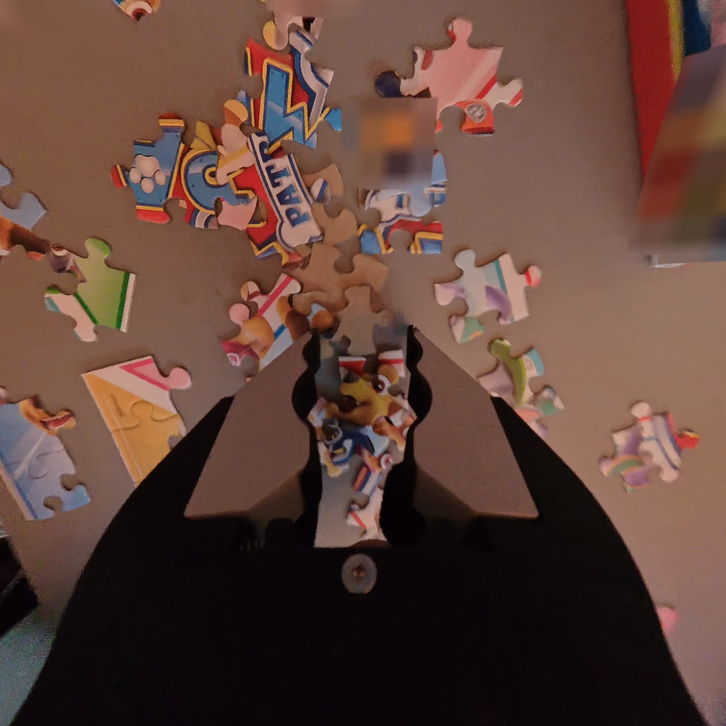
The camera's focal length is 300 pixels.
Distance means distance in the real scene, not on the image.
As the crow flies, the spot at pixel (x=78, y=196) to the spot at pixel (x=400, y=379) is 18 centimetres.
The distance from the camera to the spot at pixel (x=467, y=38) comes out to 13 centimetres.
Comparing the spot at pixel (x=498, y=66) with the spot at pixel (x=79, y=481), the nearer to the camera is the spot at pixel (x=498, y=66).
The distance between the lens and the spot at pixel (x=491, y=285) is 15 centimetres.
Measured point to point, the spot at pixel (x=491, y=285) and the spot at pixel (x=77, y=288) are 21 centimetres apart.
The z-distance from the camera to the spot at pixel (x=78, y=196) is 14 centimetres.
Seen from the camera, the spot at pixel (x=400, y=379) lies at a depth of 16 centimetres.
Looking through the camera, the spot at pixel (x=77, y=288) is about 15 centimetres away.
